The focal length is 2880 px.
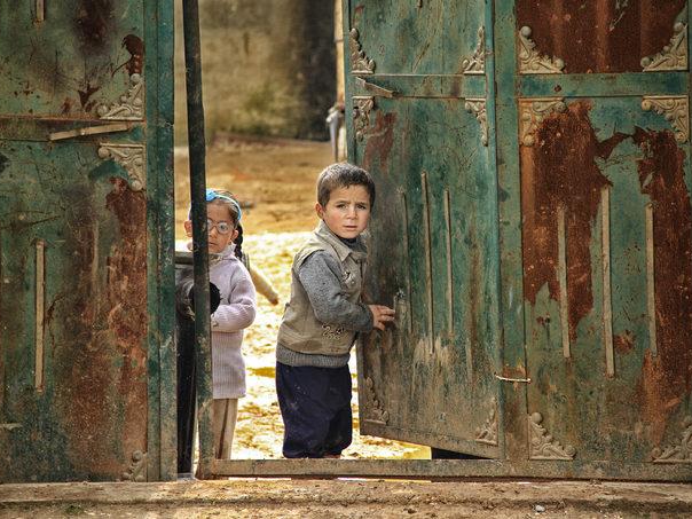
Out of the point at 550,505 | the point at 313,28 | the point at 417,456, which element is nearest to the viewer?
the point at 550,505

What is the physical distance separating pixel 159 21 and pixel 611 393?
2.07m

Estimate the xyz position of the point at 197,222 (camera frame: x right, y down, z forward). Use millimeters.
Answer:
(-535, -132, 10375)

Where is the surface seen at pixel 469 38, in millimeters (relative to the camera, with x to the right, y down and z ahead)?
(442, -794, 10343)

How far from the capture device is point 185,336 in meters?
11.2

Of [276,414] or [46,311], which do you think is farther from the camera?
[276,414]

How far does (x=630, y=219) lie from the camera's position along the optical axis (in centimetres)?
1007

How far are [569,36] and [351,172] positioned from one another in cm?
118

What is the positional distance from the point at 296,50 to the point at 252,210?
6450mm

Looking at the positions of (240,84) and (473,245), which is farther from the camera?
(240,84)

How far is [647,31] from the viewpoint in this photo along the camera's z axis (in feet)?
32.5

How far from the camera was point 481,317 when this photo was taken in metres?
10.5

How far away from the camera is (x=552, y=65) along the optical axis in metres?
9.99

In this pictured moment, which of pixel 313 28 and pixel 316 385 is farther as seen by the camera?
pixel 313 28

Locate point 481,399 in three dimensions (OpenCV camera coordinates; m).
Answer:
(0.50, 0.51, 10.57)

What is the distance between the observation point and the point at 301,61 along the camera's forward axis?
37.5 meters

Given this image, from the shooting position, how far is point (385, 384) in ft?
37.2

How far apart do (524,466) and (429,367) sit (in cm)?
79

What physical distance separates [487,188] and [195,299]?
3.79 ft

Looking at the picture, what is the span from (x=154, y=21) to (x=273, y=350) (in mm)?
8696

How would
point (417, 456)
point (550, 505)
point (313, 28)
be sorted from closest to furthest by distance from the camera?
point (550, 505) < point (417, 456) < point (313, 28)

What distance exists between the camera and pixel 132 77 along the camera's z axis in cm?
1006

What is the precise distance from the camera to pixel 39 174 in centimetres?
1005
